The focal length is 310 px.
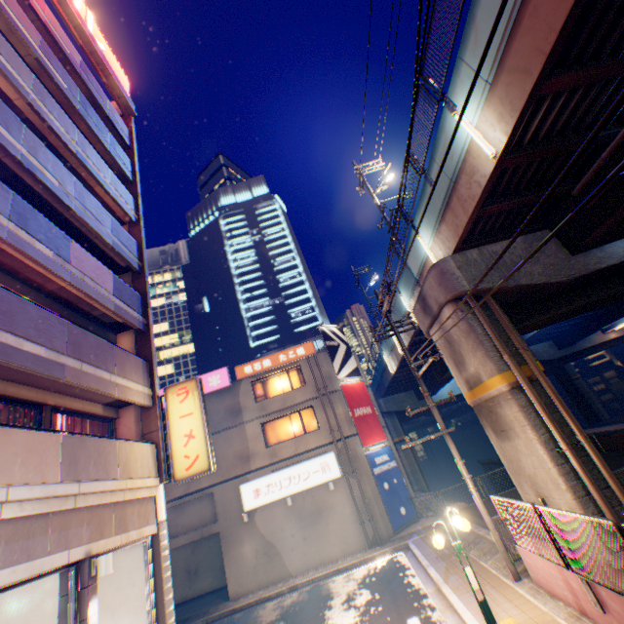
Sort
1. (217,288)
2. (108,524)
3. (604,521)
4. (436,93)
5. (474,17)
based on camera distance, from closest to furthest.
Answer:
1. (604,521)
2. (474,17)
3. (108,524)
4. (436,93)
5. (217,288)

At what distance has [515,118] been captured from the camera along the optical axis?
677 cm

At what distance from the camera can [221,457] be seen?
20172 mm

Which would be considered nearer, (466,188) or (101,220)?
(466,188)

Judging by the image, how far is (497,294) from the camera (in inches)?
420

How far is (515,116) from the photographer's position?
266 inches

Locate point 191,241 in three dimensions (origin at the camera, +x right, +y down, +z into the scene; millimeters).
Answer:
(-25351, -14882, 65688)

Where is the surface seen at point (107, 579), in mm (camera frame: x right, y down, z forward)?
(-6163, 8076, 9414)

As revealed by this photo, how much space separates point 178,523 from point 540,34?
25.5 metres

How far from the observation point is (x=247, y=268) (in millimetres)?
61062

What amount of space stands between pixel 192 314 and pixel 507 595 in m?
57.0

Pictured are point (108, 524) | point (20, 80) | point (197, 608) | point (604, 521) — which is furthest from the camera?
point (197, 608)

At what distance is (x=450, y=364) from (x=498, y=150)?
768 cm

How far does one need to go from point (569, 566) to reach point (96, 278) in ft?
48.2

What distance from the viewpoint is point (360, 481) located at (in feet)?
61.6

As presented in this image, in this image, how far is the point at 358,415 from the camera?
69.6ft

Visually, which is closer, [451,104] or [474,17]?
[474,17]

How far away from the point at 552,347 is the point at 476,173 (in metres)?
35.2

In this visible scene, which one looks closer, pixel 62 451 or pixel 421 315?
pixel 62 451

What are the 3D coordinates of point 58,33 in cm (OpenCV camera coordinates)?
(-1153, -1264, 1416)

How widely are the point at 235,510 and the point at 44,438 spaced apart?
593 inches

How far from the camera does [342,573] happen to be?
15273mm

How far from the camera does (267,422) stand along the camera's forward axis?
21.4 metres
